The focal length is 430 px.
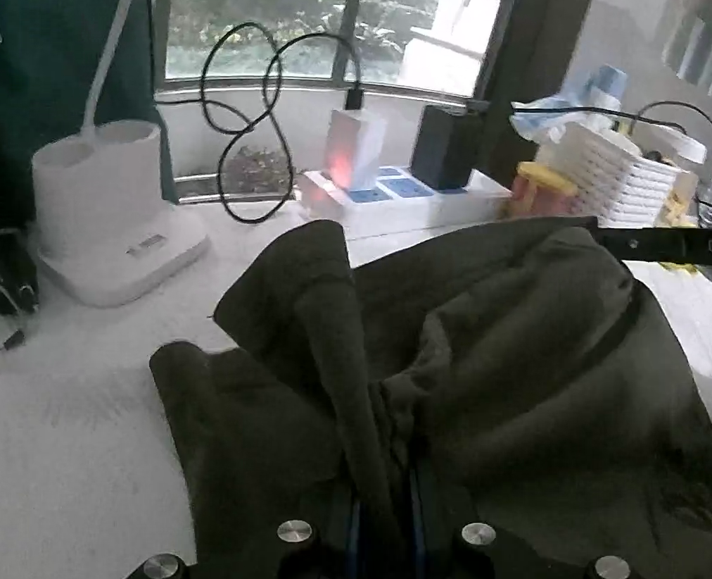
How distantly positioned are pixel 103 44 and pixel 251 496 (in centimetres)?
24.7

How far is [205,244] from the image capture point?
265 millimetres

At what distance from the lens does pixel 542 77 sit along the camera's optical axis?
390mm

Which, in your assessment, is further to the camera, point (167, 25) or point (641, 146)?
point (167, 25)

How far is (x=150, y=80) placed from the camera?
233 millimetres

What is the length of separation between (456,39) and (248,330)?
2269 millimetres

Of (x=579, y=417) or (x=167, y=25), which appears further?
(x=167, y=25)

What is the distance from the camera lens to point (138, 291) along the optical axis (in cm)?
22.0

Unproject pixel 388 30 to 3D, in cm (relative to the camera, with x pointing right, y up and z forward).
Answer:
(12.3, 119.2, 172.3)

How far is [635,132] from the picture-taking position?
344 millimetres

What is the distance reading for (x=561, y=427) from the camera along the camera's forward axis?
143 millimetres

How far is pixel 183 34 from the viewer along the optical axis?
1.40 m

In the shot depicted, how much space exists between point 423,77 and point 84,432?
2.28 m

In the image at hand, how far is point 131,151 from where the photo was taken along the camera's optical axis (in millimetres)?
224

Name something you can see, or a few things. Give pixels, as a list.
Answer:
- dark olive garment [530,381]

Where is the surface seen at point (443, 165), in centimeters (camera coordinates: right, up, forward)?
(6.8, 9.9, 32.8)

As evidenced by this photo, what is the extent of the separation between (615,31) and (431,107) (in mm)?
1973

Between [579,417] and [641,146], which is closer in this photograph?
[579,417]
